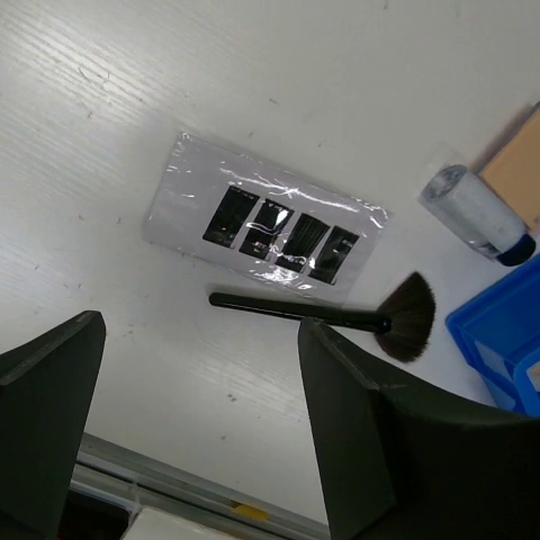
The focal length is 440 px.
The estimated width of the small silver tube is four centimetres.
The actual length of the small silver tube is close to nine centimetres.
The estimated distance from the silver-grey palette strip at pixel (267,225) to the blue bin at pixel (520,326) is twenty centimetres.
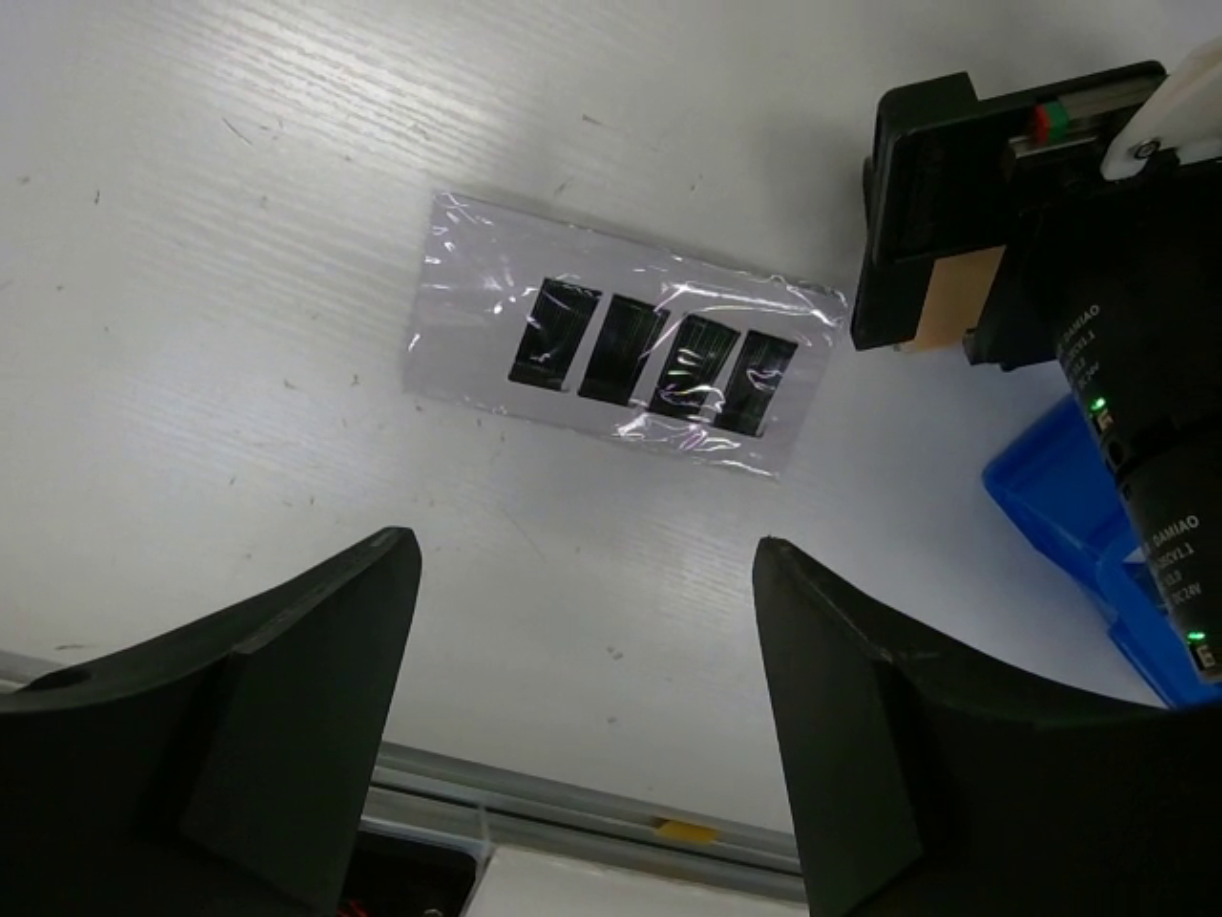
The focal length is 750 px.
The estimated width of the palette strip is two centimetres.
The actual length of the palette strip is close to four centimetres.
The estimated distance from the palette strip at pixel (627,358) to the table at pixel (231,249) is sixteen centimetres.
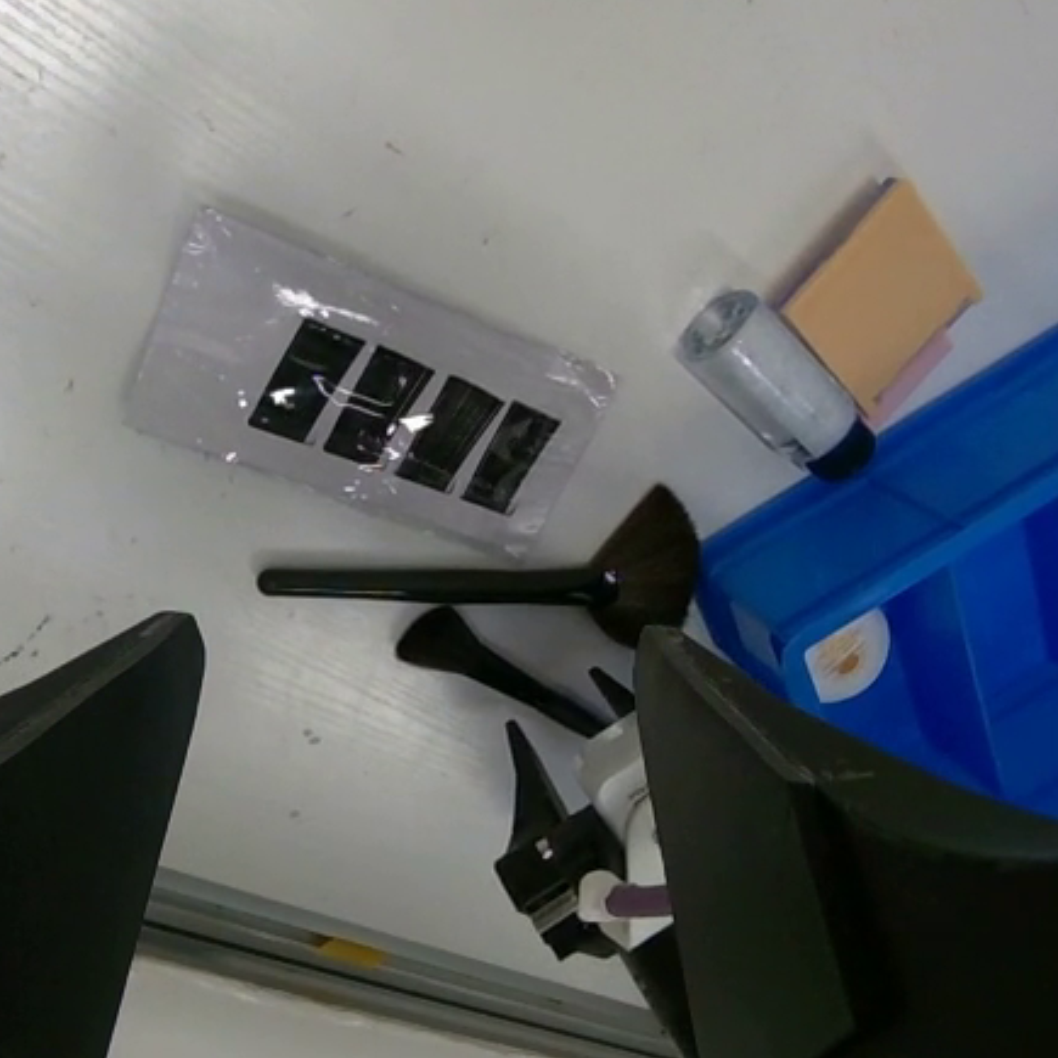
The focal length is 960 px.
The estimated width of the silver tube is four centimetres.
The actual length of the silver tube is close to eight centimetres.
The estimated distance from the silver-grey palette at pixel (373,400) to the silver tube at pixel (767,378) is fifteen centimetres.
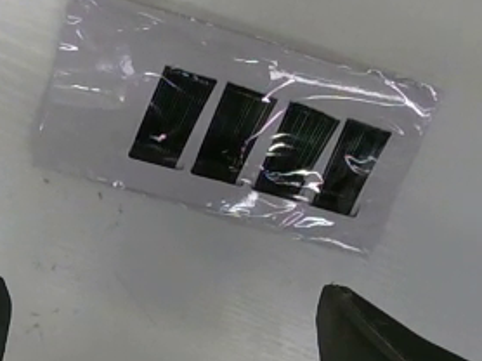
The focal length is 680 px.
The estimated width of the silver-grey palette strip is eight centimetres.
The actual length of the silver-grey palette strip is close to seventeen centimetres.
